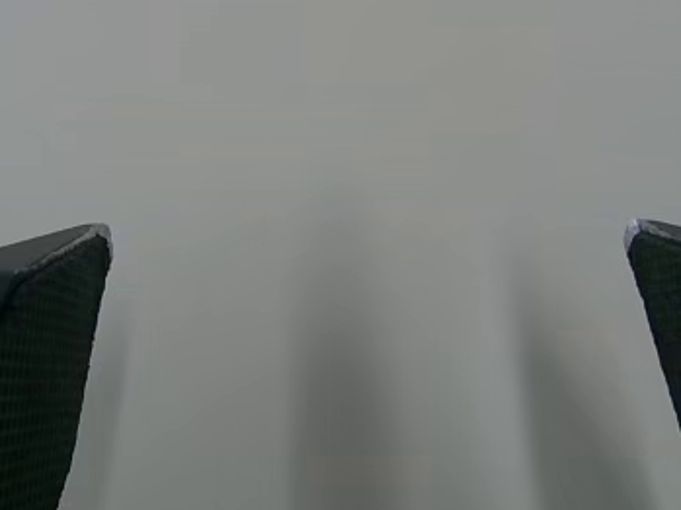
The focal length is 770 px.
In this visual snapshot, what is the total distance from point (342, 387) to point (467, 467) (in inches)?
0.92

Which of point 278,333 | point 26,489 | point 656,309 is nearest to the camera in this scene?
point 26,489

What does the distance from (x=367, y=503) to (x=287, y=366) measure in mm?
25

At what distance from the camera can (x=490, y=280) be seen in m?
0.139

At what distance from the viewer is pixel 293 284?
0.139 meters

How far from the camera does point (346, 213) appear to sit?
0.146 meters

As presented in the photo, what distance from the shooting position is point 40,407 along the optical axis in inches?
3.00

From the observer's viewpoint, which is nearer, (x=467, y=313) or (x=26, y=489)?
(x=26, y=489)

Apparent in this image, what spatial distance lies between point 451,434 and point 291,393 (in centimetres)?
2.7

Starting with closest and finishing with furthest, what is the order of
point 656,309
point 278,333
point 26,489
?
point 26,489
point 656,309
point 278,333

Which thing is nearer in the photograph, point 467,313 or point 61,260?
point 61,260

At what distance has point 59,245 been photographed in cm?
8.6

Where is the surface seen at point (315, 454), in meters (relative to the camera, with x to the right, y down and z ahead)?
(-0.004, 0.031, 0.125)

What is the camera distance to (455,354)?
0.133m

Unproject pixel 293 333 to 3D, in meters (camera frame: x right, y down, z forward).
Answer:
(-0.008, 0.013, 0.135)

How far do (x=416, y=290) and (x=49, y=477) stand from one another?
0.074m

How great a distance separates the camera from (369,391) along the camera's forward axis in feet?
0.429

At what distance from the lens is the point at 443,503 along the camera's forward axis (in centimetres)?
12.3

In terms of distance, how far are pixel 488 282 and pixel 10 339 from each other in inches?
3.54

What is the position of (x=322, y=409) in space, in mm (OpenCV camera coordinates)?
(-3, 25, 129)

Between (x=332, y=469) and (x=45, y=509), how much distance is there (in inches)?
2.08

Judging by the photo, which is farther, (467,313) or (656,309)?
(467,313)

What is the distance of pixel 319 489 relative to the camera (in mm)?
123
